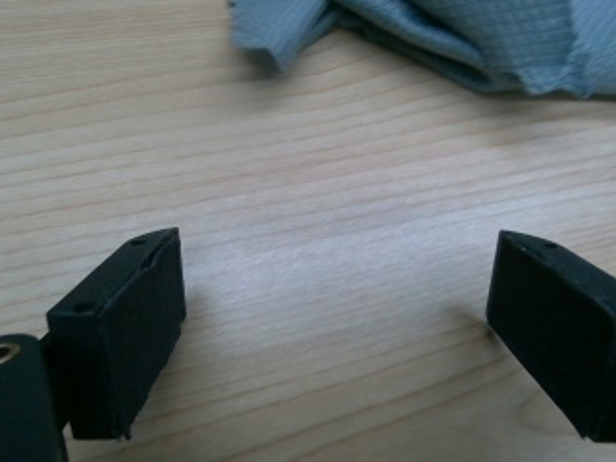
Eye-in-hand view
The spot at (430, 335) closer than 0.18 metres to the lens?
Yep
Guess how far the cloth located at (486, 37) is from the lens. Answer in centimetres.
12.5 centimetres
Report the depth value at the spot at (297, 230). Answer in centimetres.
11.5 centimetres
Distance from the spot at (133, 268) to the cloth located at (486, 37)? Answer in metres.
0.118 metres
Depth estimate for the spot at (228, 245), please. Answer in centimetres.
11.2 centimetres
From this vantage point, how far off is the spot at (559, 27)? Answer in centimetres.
12.0 centimetres
